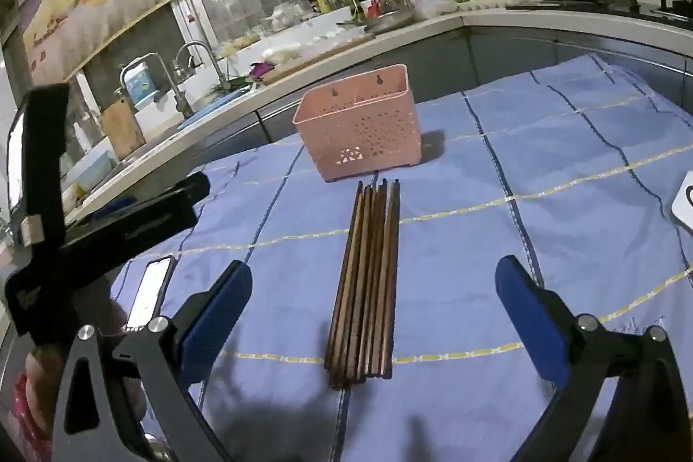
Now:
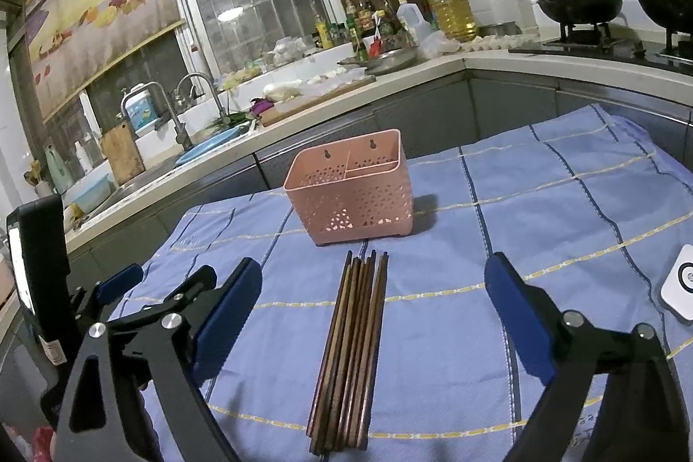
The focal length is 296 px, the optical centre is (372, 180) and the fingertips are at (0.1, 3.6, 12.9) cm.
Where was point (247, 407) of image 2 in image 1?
[259, 345]
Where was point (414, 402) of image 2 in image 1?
[438, 319]
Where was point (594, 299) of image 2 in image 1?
[610, 212]
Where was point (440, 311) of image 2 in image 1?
[456, 228]
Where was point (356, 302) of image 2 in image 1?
[370, 229]
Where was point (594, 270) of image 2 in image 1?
[605, 186]
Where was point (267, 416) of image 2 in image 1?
[281, 353]
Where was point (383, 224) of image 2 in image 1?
[393, 154]
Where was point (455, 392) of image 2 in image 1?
[480, 305]
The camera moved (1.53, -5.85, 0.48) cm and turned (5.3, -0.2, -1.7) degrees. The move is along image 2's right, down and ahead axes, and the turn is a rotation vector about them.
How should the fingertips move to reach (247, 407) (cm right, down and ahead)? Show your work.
In image 1: (259, 345)
Lens distortion: too large to triangulate
Depth ≈ 22.4 cm
Right of the camera ≈ -13.3 cm
Down from the camera ≈ 24.1 cm
From the fingertips = (right, down, depth) - fingertips = (-13.3, 24.1, 22.4) - (0.1, 3.6, 12.9) = (-13.4, 20.5, 9.5) cm
Is that point where the fingertips would close? no
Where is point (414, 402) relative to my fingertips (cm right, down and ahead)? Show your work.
In image 1: (438, 319)
Lens distortion: too large to triangulate
Depth ≈ 20.4 cm
Right of the camera ≈ 3.7 cm
Down from the camera ≈ 19.5 cm
From the fingertips = (right, down, depth) - fingertips = (3.7, 19.5, 20.4) - (0.1, 3.6, 12.9) = (3.6, 15.9, 7.5) cm
Is that point where the fingertips would close? no
